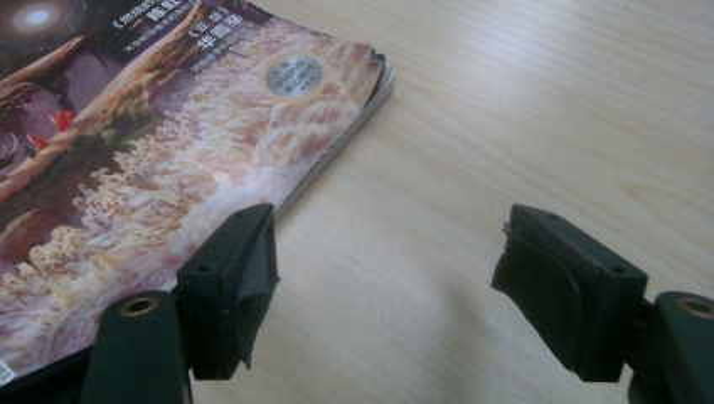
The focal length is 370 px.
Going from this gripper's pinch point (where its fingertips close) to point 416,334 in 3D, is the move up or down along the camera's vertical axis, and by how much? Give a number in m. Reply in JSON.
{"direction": "down", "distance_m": 0.034}

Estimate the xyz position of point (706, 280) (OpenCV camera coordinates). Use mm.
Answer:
(126, 28, 131)

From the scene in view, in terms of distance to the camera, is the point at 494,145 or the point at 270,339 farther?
the point at 494,145

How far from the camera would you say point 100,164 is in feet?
0.442

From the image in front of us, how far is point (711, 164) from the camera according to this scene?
154mm

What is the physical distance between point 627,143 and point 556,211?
0.170ft

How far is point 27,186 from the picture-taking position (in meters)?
0.129

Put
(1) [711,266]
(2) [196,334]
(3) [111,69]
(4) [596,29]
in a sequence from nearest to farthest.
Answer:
(2) [196,334] → (1) [711,266] → (3) [111,69] → (4) [596,29]

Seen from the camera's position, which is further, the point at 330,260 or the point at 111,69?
the point at 111,69

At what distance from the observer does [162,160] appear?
0.450ft

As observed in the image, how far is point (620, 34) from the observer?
191 mm

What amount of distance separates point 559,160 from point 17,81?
23.0 centimetres

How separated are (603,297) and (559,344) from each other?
1.6 centimetres

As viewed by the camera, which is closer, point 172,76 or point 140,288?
point 140,288

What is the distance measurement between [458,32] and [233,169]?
13.2cm

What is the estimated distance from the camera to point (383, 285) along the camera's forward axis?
0.413ft

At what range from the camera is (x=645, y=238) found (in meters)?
0.138

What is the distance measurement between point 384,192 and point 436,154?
29 mm

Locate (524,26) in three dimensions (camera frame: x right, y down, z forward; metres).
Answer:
(0.089, -0.093, 0.191)

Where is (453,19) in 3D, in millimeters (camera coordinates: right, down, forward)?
(52, -97, 191)

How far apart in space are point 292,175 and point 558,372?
0.113 meters

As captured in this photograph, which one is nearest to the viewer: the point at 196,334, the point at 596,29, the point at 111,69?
the point at 196,334

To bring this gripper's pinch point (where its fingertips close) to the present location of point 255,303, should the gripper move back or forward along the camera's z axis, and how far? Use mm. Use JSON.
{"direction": "back", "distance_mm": 35}

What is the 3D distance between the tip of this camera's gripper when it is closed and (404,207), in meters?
0.029

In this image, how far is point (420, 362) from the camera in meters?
0.115

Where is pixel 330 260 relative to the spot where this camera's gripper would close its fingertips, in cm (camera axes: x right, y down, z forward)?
(-1.8, 1.2, 1.6)

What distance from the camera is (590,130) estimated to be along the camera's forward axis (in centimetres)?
16.0
